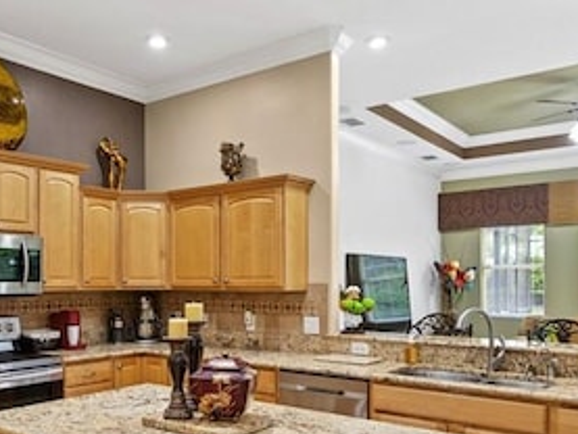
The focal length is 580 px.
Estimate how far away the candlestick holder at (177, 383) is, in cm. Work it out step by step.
Edges: (177, 338), (177, 420)
Physical size ≈ 30.1 cm
Size in pixels = 420 − 338 = 82 px
Depth = focal length × physical size / size in pixels = 580 × 30.1 / 82 = 212.9 cm
